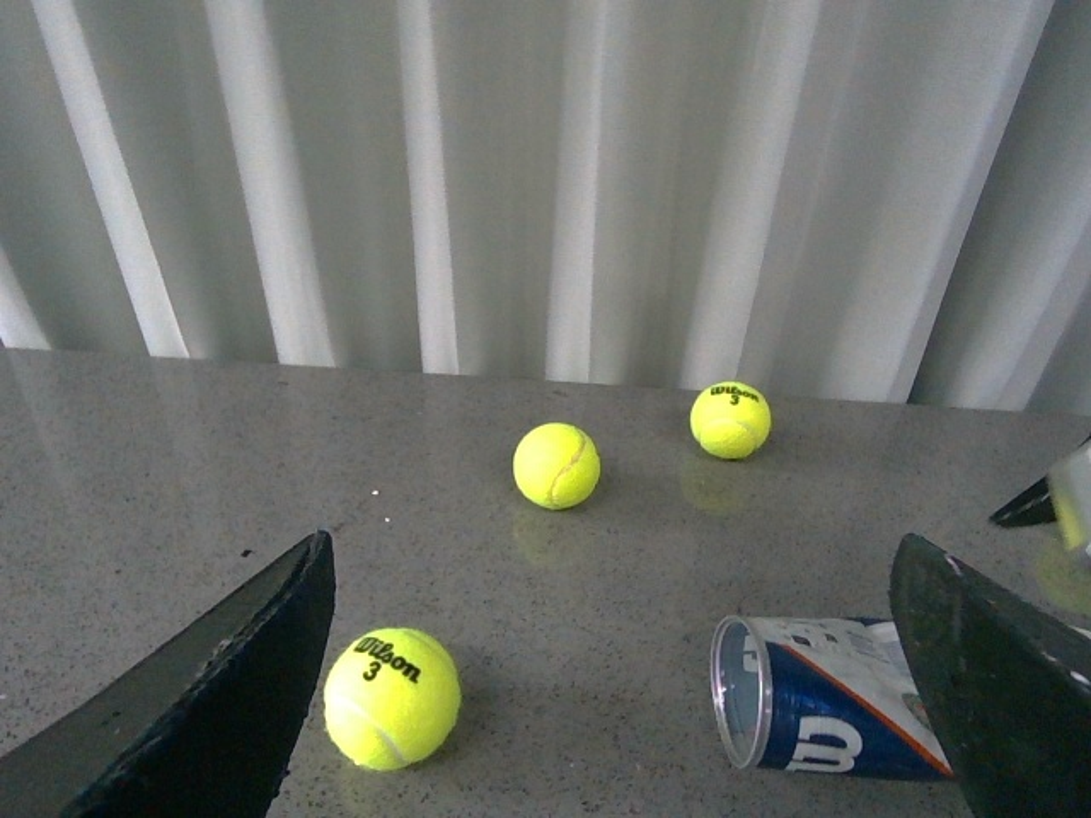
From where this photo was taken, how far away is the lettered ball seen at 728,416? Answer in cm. Close to 58.1 cm.
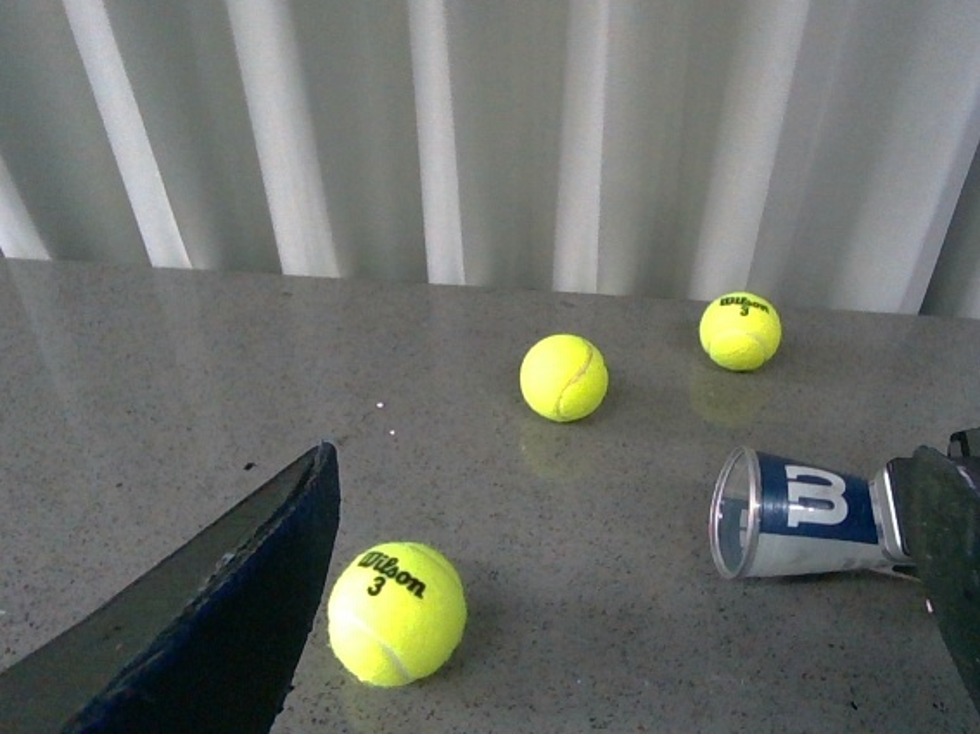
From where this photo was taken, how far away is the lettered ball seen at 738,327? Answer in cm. Close to 58.0 cm.
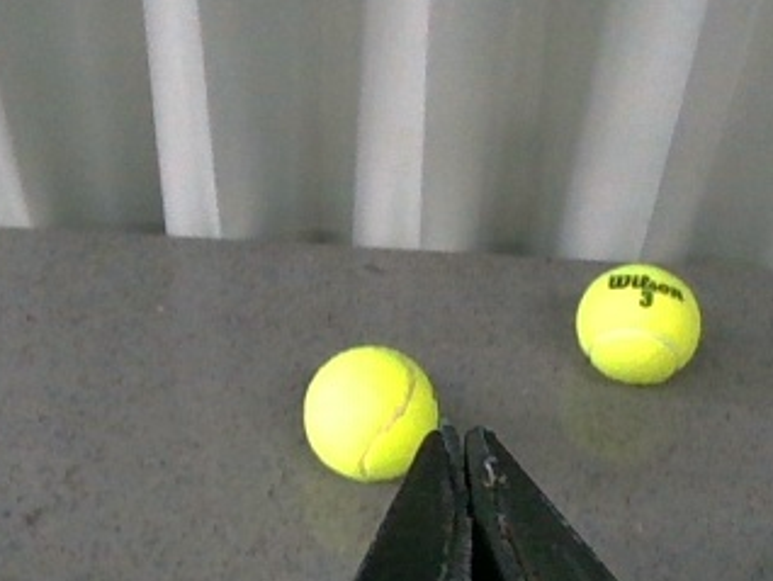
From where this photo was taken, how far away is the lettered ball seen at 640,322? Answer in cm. Close to 53.4 cm.
